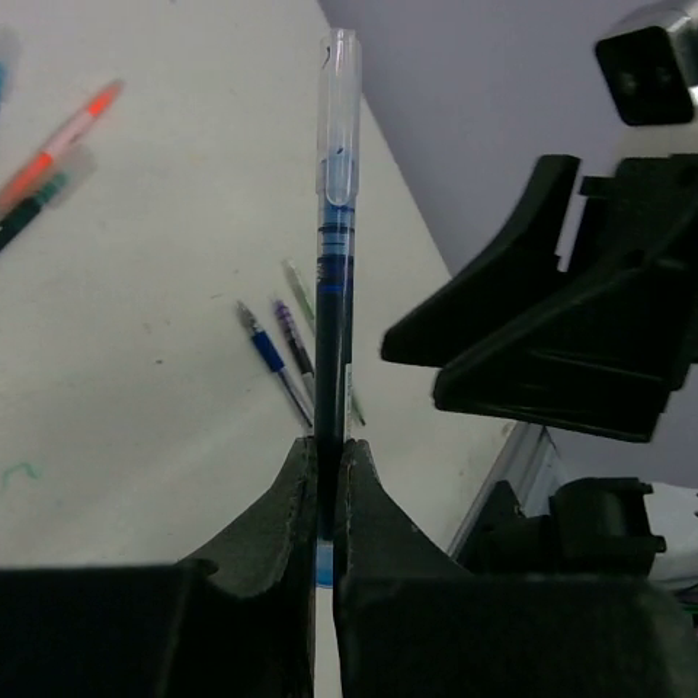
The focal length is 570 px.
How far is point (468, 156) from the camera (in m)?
0.717
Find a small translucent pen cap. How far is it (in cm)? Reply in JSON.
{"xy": [341, 64], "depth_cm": 14.8}
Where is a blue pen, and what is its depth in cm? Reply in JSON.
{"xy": [2, 51], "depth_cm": 30.9}
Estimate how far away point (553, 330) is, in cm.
19.2
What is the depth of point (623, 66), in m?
0.227
